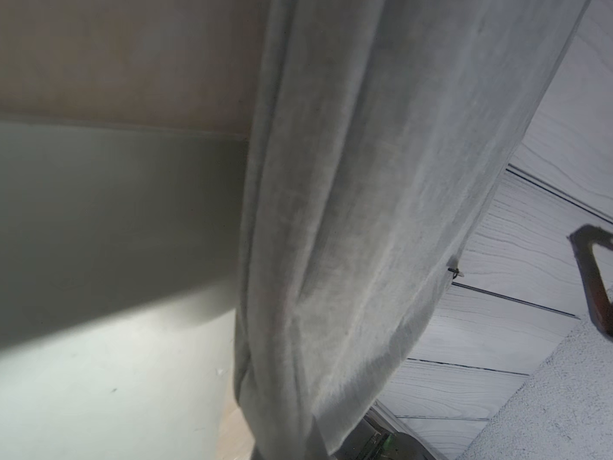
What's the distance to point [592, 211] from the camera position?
About 46.9 centimetres from the camera.
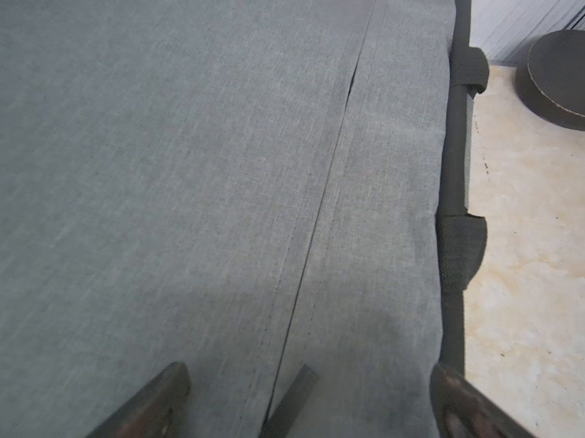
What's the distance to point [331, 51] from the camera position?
About 17.0 centimetres from the camera.
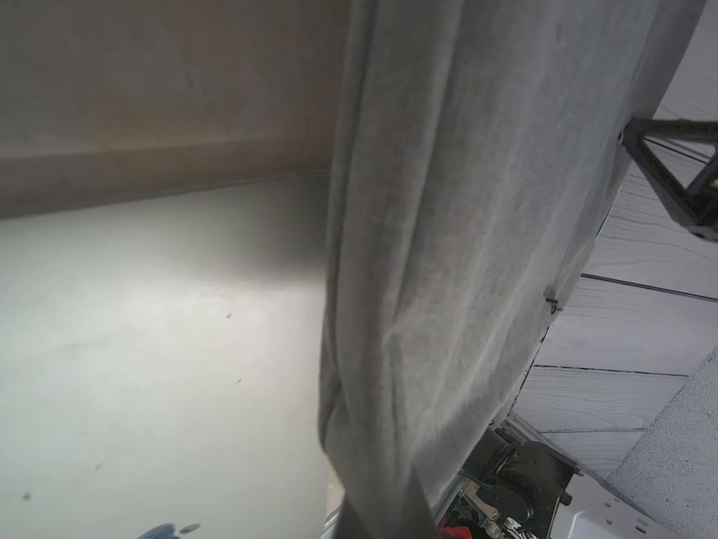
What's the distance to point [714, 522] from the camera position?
About 54.7 centimetres from the camera.
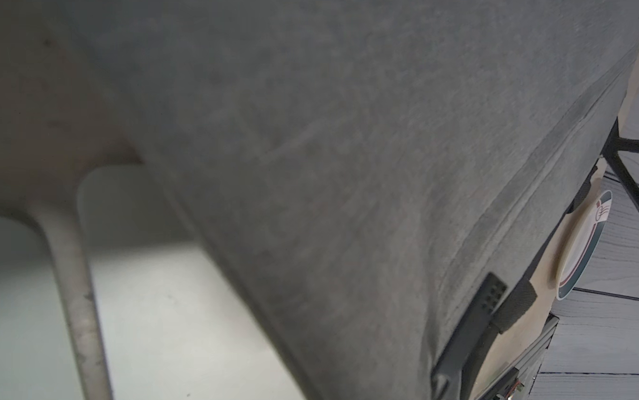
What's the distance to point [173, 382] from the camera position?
About 11.9 centimetres from the camera.
